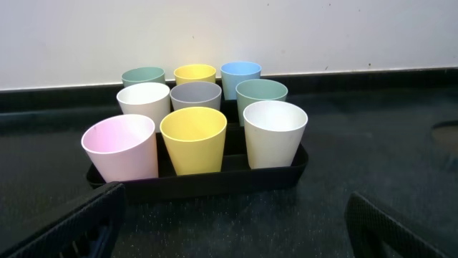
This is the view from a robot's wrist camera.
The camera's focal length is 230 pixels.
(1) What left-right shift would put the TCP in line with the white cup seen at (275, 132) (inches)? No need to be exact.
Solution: 2 inches to the right, more or less.
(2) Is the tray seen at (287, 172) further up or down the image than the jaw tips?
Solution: In the image, the tray seen at (287, 172) appears further up.
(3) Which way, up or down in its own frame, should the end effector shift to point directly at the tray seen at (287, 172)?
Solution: You'd move down.
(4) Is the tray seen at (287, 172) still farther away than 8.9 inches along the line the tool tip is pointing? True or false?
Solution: false
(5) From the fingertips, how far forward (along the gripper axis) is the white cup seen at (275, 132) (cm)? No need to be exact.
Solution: 15 centimeters.
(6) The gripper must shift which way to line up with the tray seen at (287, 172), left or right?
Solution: right
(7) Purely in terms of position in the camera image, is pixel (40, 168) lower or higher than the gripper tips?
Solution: Pixel (40, 168) is higher in the camera image.
